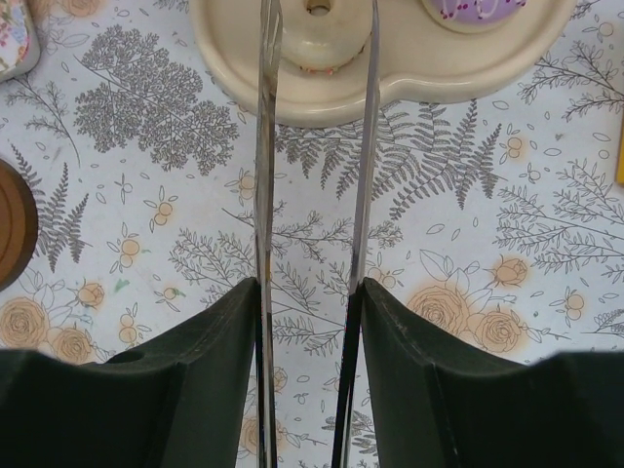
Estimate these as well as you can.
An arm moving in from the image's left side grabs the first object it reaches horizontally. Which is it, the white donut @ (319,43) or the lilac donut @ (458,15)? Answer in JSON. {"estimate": "the white donut"}
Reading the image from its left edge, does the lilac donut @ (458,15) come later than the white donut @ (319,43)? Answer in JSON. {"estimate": "yes"}
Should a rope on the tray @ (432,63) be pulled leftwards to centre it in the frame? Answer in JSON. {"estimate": "yes"}
